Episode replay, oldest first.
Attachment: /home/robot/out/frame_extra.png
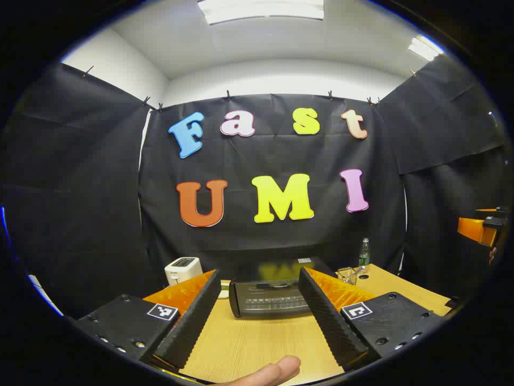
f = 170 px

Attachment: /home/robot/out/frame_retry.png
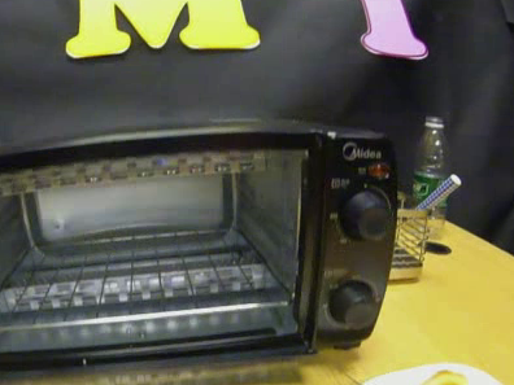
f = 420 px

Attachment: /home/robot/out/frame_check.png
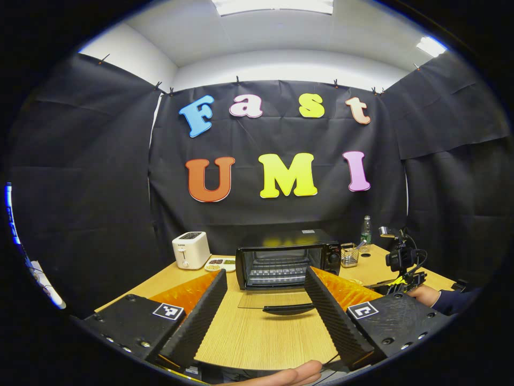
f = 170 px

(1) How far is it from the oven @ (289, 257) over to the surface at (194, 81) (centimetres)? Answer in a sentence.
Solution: The real-world distance between the oven @ (289, 257) and the surface at (194, 81) is approximately 163.1cm.
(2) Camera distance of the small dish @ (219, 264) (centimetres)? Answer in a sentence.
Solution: The image puts the small dish @ (219, 264) at a depth of 71.5cm.
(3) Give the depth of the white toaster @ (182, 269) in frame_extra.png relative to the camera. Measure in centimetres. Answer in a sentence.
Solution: The z-distance from the camera to the white toaster @ (182, 269) in frame_extra.png is 59.2cm.
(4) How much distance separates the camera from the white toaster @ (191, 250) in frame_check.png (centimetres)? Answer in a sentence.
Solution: The camera sees the white toaster @ (191, 250) in frame_check.png at a depth of 65.1cm.
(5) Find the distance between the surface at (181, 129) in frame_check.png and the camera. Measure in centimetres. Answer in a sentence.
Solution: The surface at (181, 129) in frame_check.png is at a depth of 102.0cm.
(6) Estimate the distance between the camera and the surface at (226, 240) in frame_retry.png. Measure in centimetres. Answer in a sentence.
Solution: The distance from the camera to the surface at (226, 240) in frame_retry.png is 42.7cm.
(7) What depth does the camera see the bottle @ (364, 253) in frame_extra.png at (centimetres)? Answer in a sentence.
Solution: The distance from the camera to the bottle @ (364, 253) in frame_extra.png is 65.4cm.
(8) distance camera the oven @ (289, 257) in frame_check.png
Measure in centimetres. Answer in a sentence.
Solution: In camera coordinates, the oven @ (289, 257) in frame_check.png has a depth of 66.4cm.
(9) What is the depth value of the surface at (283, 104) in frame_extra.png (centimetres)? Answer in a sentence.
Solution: The surface at (283, 104) in frame_extra.png lies at roughly 103.9cm from the camera.
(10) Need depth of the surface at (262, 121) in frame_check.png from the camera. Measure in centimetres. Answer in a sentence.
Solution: Looking through the camera, the surface at (262, 121) in frame_check.png is about 100.9cm away.
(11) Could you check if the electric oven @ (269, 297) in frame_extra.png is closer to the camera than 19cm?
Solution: no
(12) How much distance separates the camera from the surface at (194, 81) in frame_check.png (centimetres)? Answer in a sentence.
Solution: The camera sees the surface at (194, 81) in frame_check.png at a depth of 111.1cm.
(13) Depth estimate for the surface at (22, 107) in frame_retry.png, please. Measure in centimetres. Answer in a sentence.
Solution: Seen from the camera, the surface at (22, 107) in frame_retry.png lies at a depth of 61.7cm.
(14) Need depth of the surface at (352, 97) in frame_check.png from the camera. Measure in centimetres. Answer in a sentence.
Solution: The image puts the surface at (352, 97) in frame_check.png at a depth of 95.5cm.
